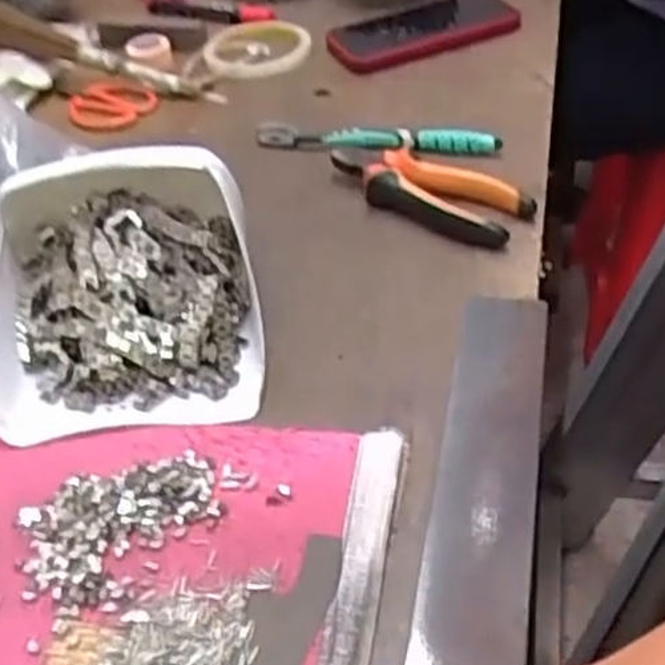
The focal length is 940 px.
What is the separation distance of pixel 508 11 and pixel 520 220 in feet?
1.074

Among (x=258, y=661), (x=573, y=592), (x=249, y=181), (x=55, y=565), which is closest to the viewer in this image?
(x=258, y=661)

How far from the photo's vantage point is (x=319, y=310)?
23.10 inches

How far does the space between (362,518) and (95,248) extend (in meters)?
0.228

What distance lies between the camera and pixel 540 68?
0.790m

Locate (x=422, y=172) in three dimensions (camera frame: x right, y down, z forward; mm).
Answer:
(62, -111, 653)

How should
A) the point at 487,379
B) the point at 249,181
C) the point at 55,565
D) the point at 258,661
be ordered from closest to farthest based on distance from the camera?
1. the point at 258,661
2. the point at 55,565
3. the point at 487,379
4. the point at 249,181

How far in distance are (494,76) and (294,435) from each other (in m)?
0.417

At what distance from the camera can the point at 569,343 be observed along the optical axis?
62.20 inches

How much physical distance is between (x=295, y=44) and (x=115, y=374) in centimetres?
48.0

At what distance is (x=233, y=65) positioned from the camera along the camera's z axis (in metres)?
0.855

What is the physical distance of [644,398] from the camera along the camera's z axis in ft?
3.215

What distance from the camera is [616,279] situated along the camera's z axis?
136.4 centimetres

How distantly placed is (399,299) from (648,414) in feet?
1.698

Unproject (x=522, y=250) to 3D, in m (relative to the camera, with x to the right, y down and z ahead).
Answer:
(0.122, -0.052, 0.605)

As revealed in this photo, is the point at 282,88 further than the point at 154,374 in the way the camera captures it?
Yes

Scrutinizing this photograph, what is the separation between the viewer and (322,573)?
0.428m

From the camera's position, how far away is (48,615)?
42.2 centimetres

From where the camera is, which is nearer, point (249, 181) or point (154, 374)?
point (154, 374)

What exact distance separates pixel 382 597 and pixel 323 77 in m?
0.528

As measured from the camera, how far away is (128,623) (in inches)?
16.29

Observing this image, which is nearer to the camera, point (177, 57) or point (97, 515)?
point (97, 515)

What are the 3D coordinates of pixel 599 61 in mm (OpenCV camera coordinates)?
(380, -385, 1350)
